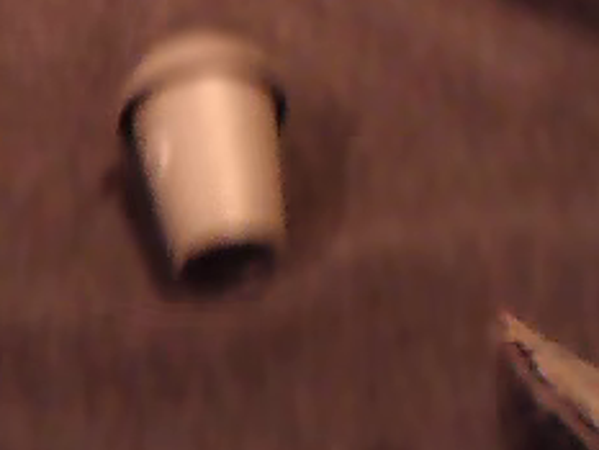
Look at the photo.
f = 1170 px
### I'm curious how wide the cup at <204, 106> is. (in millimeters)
29 mm

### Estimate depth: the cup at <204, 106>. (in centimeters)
22.3 cm

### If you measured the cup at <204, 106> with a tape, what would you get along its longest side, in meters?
0.047 m

